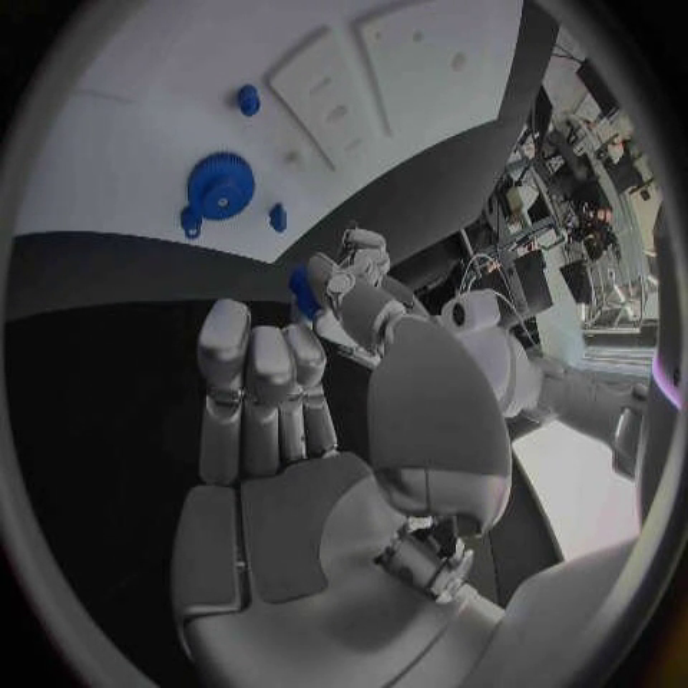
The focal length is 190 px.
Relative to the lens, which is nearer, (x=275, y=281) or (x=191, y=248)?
(x=191, y=248)

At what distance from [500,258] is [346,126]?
122.2cm

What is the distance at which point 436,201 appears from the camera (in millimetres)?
325

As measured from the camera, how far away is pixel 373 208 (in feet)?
0.945

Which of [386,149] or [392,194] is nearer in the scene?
[386,149]

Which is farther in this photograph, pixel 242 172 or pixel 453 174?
pixel 453 174

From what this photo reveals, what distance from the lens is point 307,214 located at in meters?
0.237

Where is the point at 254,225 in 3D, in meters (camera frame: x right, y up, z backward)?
(-0.104, 0.115, -0.208)

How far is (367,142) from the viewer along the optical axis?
15.6cm

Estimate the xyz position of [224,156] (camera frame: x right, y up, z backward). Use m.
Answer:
(-0.092, 0.119, -0.111)

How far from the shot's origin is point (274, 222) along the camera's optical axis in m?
0.196

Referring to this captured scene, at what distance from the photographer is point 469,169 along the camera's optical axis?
24.4 centimetres

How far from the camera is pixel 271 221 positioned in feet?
0.646

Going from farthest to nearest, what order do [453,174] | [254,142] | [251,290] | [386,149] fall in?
[251,290]
[453,174]
[386,149]
[254,142]

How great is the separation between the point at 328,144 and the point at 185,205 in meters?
0.142

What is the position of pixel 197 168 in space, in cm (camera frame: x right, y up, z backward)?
(-11.6, 11.4, -10.8)

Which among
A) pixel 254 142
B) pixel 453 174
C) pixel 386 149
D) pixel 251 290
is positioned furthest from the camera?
pixel 251 290

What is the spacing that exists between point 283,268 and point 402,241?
0.310m

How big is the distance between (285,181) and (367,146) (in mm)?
91

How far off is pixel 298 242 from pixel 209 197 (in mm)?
184

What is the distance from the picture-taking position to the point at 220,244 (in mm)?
203

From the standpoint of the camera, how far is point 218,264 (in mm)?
242

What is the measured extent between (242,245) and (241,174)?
114 mm
